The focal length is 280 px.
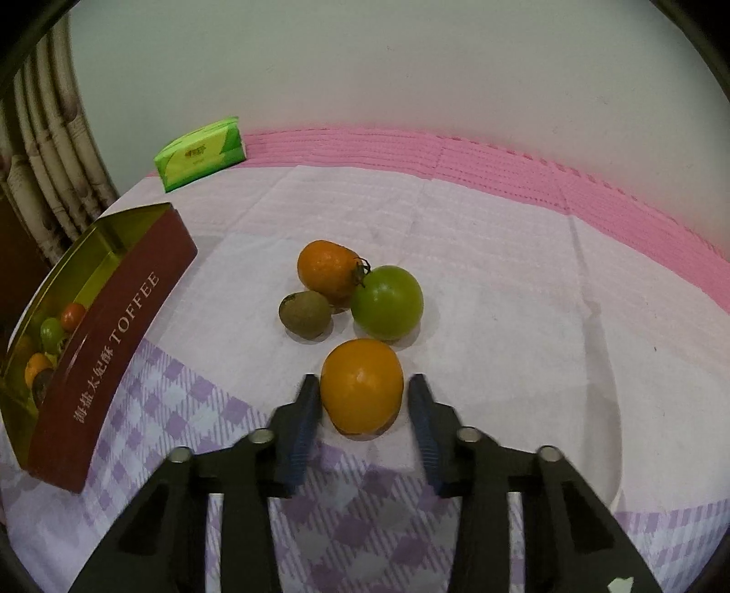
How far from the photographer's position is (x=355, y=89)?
0.315 meters

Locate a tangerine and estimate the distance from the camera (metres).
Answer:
[325, 269], 0.138 metres

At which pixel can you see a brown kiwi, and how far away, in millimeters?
(304, 314), 133 millimeters

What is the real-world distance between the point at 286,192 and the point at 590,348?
0.918 feet

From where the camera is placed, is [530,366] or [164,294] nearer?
[530,366]

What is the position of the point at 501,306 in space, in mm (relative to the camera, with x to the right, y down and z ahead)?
(81, -2, 151)

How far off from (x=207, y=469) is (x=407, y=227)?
19.1 centimetres

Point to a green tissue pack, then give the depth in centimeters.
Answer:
(200,152), 29.0 centimeters

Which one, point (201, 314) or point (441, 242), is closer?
point (201, 314)

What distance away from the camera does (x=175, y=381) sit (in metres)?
0.132

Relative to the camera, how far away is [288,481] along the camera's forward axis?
6.4 centimetres

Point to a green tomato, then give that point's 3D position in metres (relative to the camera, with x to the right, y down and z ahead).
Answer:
(387,302), at (0.011, -0.003, 0.123)

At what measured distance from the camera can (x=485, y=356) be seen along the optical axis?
133 millimetres

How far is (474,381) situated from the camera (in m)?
0.125

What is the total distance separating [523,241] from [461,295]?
8.3cm

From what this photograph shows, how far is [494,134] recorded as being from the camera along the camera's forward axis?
11.61 inches

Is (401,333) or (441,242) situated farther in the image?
(441,242)

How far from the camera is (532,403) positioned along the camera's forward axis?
11.4cm

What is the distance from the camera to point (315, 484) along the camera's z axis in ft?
0.331

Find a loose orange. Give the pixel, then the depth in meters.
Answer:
[361,402], 0.099 meters

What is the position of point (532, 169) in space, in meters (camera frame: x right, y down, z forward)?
(0.207, -0.171, 0.266)

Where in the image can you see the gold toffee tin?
(114, 329)

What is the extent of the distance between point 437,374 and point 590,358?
9.7cm
